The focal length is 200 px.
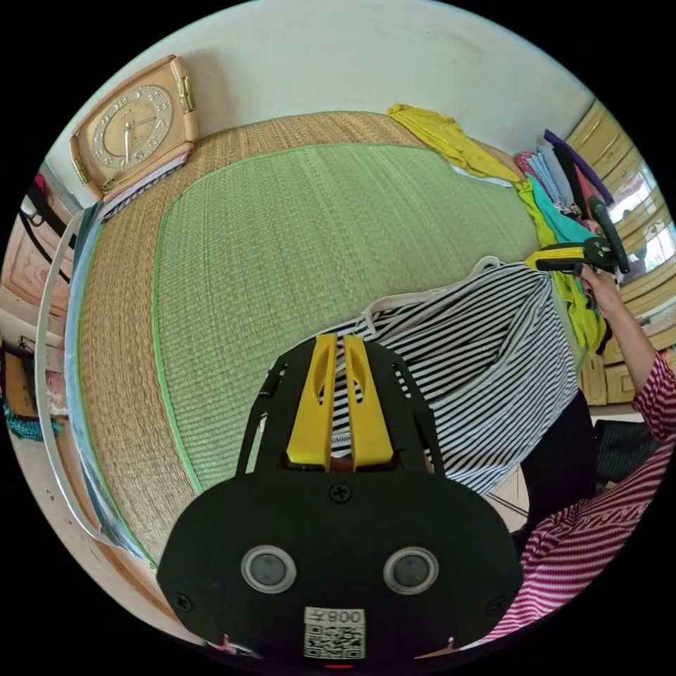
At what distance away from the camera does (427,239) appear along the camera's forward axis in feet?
1.251

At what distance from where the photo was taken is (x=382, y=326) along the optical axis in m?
0.317

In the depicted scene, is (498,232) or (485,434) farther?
(498,232)

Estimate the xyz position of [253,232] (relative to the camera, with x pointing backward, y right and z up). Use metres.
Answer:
(-0.335, -0.178, 0.222)

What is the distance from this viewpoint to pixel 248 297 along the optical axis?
1.017 ft

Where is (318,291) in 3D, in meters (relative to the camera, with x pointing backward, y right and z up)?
(-0.327, -0.040, 0.090)

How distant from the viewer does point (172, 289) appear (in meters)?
0.292

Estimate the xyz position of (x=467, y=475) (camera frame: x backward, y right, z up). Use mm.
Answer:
(-265, 226, -239)

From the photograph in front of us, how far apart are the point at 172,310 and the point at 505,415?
683mm

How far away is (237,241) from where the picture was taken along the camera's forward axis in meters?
0.328

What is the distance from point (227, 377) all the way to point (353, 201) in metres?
0.437

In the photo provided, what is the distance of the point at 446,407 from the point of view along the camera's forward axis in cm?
29.5

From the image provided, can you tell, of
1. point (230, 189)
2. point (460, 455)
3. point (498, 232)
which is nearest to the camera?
point (460, 455)

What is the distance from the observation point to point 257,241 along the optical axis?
0.332m

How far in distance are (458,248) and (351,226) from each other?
10.20 inches

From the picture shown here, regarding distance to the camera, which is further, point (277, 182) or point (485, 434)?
point (277, 182)

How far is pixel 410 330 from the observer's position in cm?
32.2

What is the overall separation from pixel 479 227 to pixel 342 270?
44.3 cm

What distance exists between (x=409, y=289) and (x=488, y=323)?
190mm

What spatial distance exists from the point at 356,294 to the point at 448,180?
0.564 m

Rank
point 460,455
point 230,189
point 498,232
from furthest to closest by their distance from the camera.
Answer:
point 498,232 → point 230,189 → point 460,455

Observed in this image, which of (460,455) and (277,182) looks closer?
(460,455)

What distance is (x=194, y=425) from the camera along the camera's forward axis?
254mm
